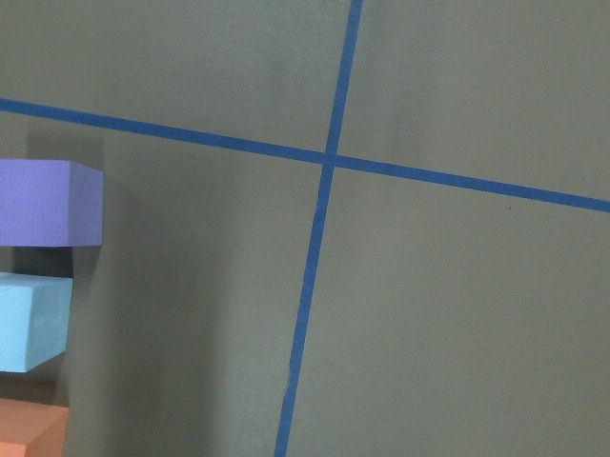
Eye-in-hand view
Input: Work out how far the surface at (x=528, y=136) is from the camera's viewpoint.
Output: 15.5 inches
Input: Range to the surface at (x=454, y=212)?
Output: 15.3 inches
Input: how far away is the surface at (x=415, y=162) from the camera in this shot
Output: 15.2 inches
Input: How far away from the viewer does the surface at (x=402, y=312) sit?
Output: 15.2 inches
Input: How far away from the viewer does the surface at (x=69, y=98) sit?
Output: 14.4 inches
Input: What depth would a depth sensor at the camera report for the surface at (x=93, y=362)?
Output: 14.5 inches
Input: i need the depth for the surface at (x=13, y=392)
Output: 14.3 inches
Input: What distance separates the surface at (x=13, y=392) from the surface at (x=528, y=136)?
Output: 19.5 inches
